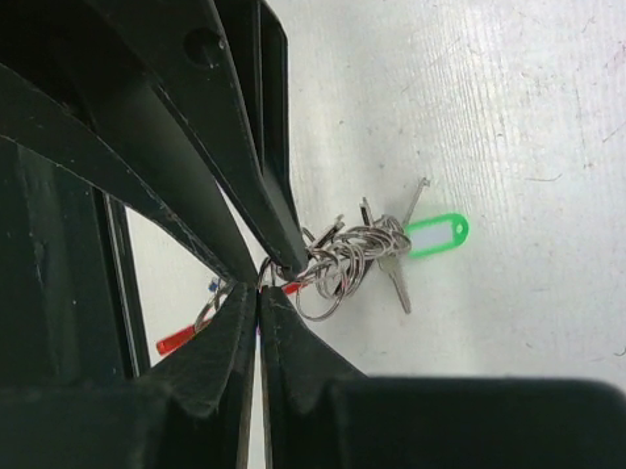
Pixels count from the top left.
Q1. How far is the point at (492, 267) from me, looking through this camera? Spell it out.
A1. thirty-four centimetres

Q2. depth of the point at (484, 95)
Spell it out.
A2. thirty-three centimetres

Q3. Q: distance between the point at (566, 38) and the point at (520, 264)? Spell it out.
A3. fourteen centimetres

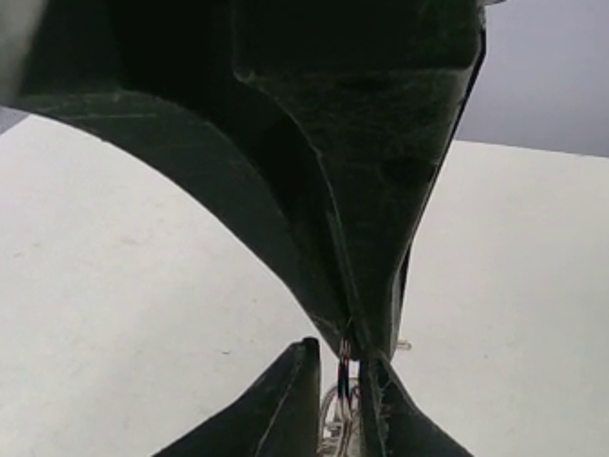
Q4. How far is the point at (18, 293) from me, looking through this camera? Spell it out.
A4. fifty-five centimetres

Q5. depth of the point at (64, 199)
Spell it out.
A5. sixty-six centimetres

Q6. Q: distance between the point at (192, 403) and the point at (0, 307)? Spell it out.
A6. nineteen centimetres

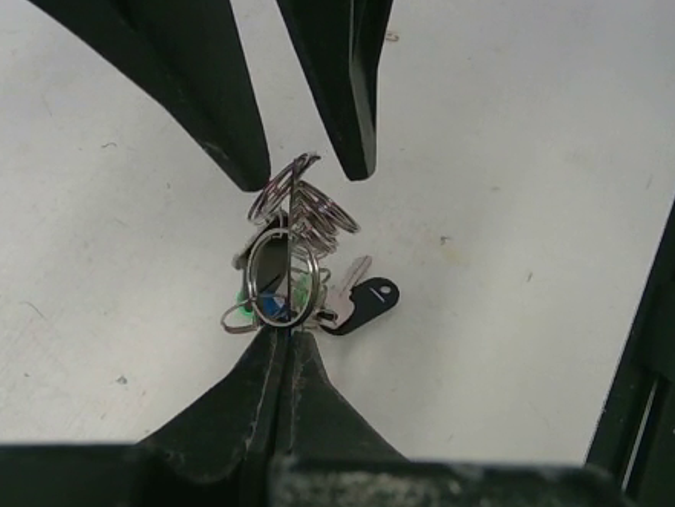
Q7. How far is the point at (257, 92) from me, looking through this camera? Spell it out.
A7. thirty-nine centimetres

Q8. depth of the point at (530, 415)
Spell it out.
A8. thirty centimetres

Q9. Q: distance between the point at (485, 259) and the point at (257, 92)? Spell it out.
A9. eighteen centimetres

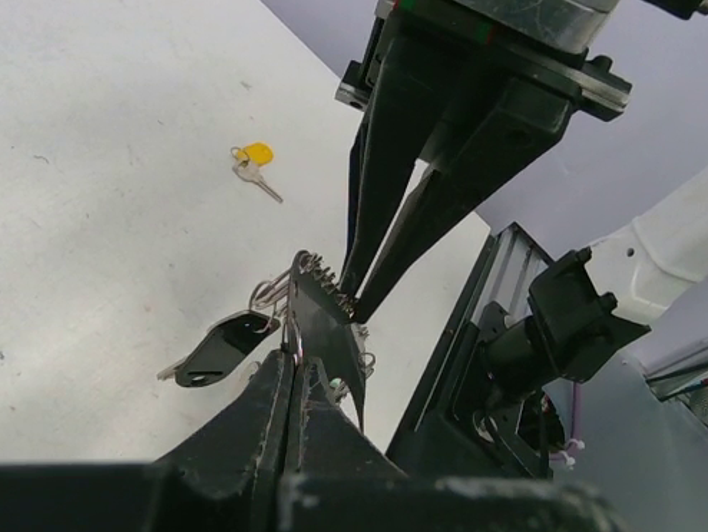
Q10. How far is the point at (606, 339) from me, looking through this camera? Spell it out.
A10. forty-five centimetres

Q11. depth of the point at (402, 494)
Spell it out.
A11. three centimetres

Q12. Q: distance between the point at (109, 50) and the point at (393, 323)? Spell it out.
A12. thirty-five centimetres

